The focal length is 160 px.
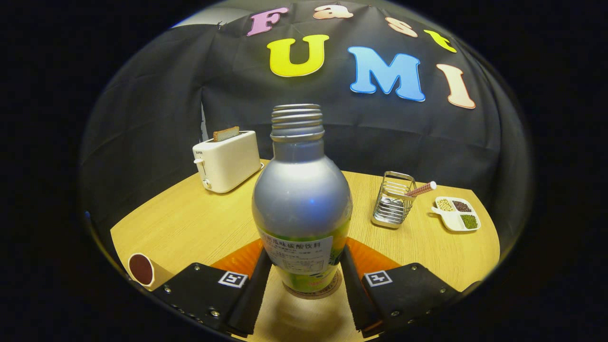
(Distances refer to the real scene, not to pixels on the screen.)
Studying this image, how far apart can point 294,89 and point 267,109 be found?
0.177m

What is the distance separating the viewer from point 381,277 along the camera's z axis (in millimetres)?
64

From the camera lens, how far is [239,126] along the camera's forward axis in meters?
0.761

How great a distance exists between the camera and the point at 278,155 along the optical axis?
80 millimetres

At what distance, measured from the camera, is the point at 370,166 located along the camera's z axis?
61.3 cm

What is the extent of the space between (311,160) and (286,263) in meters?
0.081

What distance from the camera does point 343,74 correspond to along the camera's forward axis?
47.7cm

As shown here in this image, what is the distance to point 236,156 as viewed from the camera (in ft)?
1.411

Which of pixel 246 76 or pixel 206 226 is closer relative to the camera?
pixel 206 226

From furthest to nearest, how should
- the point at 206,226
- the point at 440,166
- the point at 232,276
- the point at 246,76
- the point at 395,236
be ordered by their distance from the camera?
the point at 246,76 → the point at 440,166 → the point at 206,226 → the point at 395,236 → the point at 232,276

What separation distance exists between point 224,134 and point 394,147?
62.2cm

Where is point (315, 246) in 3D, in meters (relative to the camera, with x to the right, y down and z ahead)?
(0.004, 0.044, 0.080)

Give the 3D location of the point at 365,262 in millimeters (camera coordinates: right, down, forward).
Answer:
(41, 70, 90)

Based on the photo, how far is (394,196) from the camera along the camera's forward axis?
0.748 feet

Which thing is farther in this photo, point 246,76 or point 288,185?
point 246,76

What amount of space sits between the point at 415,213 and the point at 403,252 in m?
0.131

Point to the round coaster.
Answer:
(333, 287)

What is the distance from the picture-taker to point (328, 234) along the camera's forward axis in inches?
3.11
